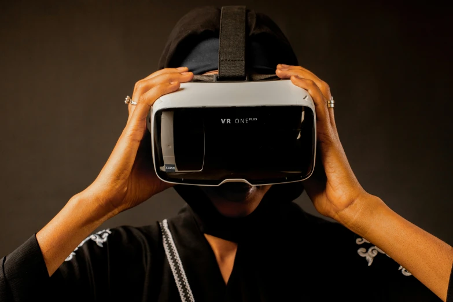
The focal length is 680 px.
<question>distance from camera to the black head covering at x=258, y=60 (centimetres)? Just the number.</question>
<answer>87.8</answer>
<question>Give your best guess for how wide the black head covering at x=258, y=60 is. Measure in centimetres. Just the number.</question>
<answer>18.3</answer>
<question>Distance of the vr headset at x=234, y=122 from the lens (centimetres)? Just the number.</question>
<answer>77.6</answer>
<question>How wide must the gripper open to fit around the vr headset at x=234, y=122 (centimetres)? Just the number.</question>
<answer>19.2</answer>
